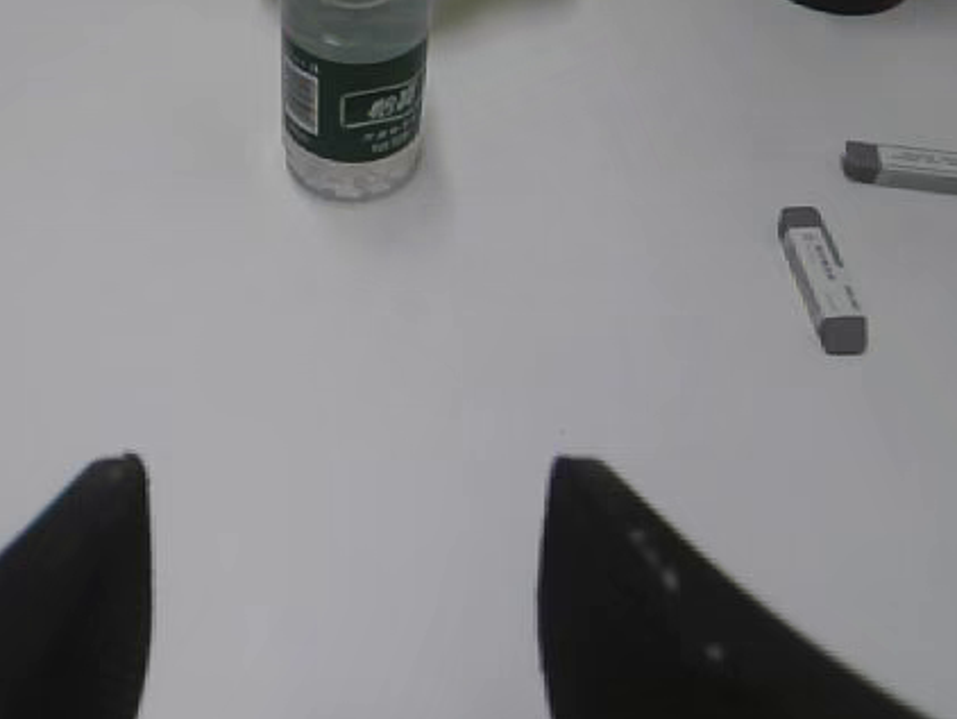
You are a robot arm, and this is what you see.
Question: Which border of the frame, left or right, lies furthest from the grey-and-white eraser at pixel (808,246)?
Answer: left

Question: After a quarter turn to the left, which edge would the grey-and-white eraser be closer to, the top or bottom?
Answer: top

